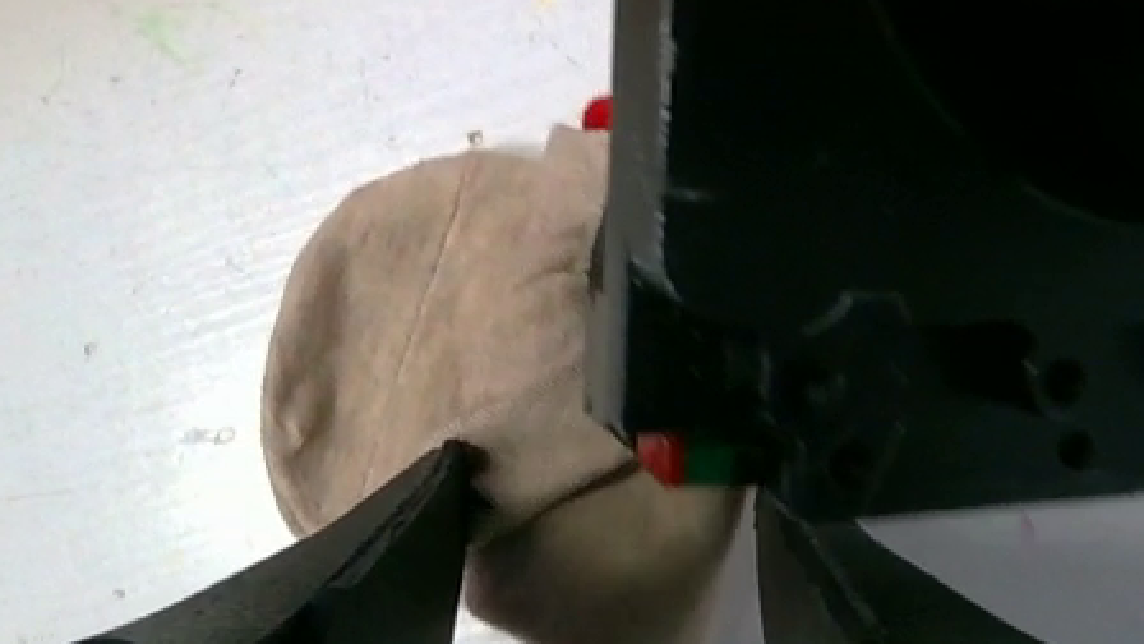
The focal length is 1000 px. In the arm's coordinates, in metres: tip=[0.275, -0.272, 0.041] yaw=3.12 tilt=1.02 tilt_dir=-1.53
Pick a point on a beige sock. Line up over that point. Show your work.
Beige sock: pixel (430, 325)
Spot straight below the gripper: (635, 473)
Gap right in the picture ≈ -0.034 m
Gap up in the picture ≈ 0.024 m
Picture right, in the arm's axes = (cos(yaw), sin(yaw)) = (cos(3.12), sin(3.12)) = (-1.000, 0.022)
Picture up, in the arm's axes = (-sin(yaw), cos(yaw)) = (-0.022, -1.000)
Move = gap right * picture right + gap up * picture up = -0.034 * (-1.000, 0.022) + 0.024 * (-0.022, -1.000) = (0.033, -0.025) m
New position = tip + move = (0.275, -0.272) + (0.033, -0.025) = (0.308, -0.297) m
Length of the move = sqrt(0.033^2 + (-0.025)^2) = 0.041 m
Lined up to begin with (within 0.02 m)? 0.041 >= 0.02, so no
